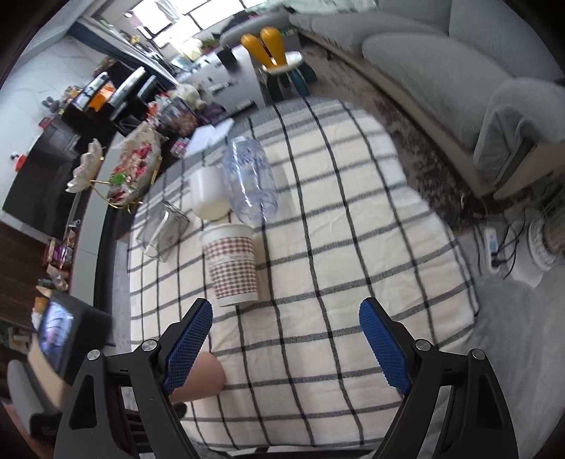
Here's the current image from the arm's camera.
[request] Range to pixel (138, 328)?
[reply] 13.4 in
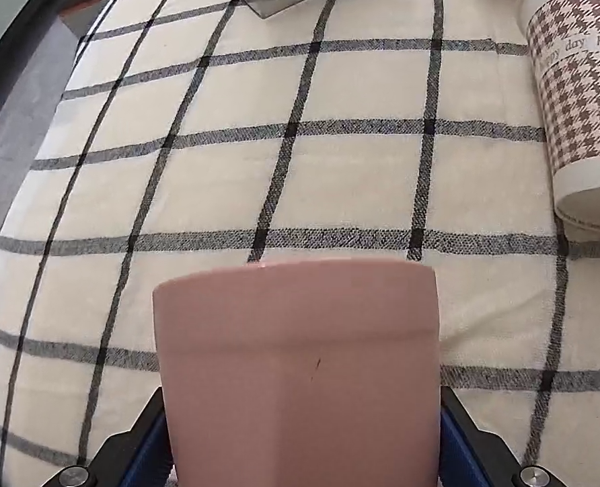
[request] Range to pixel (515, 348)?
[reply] 5.0 in
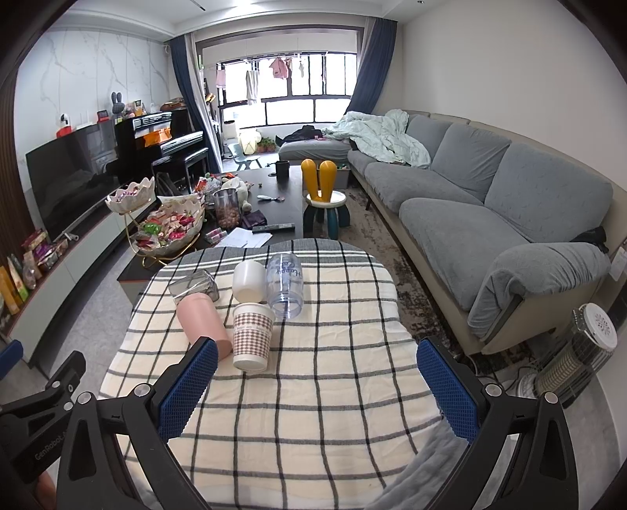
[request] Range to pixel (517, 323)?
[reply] 19.1 in
